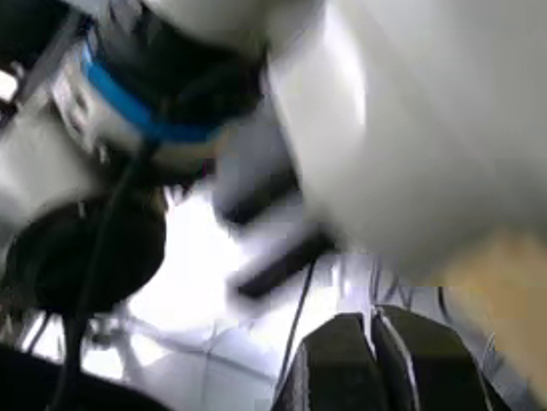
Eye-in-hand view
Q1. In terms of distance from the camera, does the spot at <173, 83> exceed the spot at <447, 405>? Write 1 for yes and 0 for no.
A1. 1

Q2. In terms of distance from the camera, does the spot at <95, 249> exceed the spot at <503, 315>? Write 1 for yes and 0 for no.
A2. 0

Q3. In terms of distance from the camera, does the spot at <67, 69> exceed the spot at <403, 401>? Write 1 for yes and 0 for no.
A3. 1

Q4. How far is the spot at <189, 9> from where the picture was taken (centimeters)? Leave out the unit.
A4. 26.4

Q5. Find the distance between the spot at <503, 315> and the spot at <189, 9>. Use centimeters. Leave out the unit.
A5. 23.9

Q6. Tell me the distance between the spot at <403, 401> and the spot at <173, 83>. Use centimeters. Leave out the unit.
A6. 22.0

